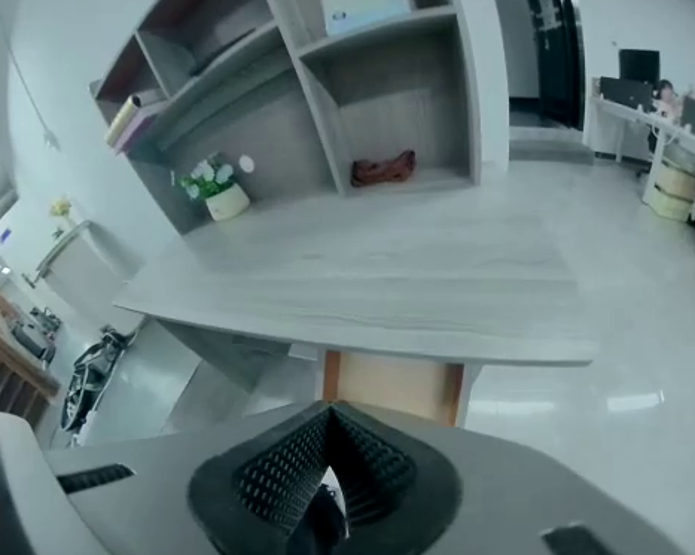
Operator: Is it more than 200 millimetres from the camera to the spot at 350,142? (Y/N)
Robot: Y
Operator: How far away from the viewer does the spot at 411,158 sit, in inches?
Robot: About 16.1 inches
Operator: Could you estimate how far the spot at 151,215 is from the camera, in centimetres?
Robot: About 78.6 centimetres
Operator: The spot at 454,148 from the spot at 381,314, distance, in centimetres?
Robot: About 39.2 centimetres
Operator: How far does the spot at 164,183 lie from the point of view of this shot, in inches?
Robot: About 22.3 inches
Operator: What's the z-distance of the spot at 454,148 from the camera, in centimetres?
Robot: About 39.6 centimetres
